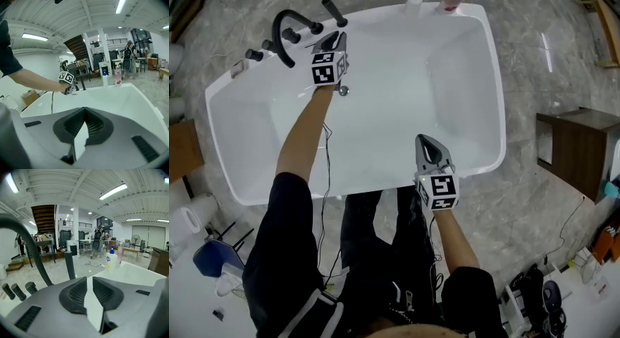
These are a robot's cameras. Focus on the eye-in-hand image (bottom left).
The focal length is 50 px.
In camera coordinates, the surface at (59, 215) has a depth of 560 centimetres.
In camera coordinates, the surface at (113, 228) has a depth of 512 centimetres.
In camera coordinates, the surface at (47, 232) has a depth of 251 centimetres.
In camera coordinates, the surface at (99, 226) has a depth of 185 centimetres.
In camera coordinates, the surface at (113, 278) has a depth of 32 centimetres.
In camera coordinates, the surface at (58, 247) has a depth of 224 centimetres.
